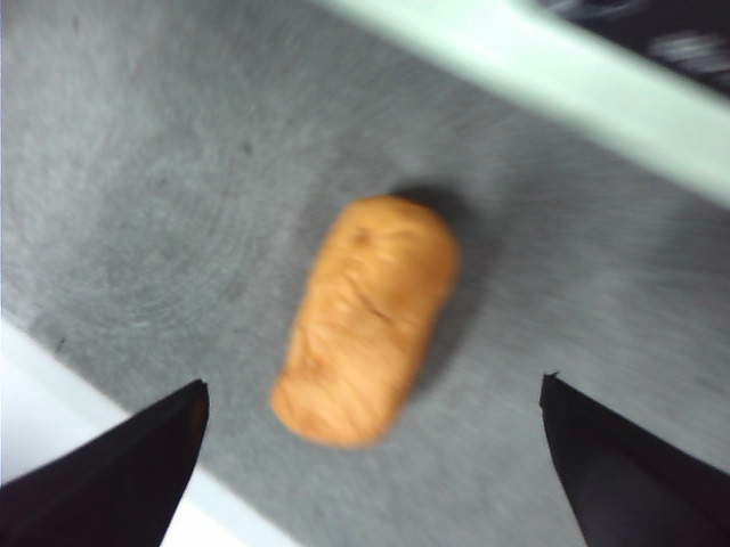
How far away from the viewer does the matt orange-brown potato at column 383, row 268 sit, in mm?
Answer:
166
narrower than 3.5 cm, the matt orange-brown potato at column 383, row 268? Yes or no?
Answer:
No.
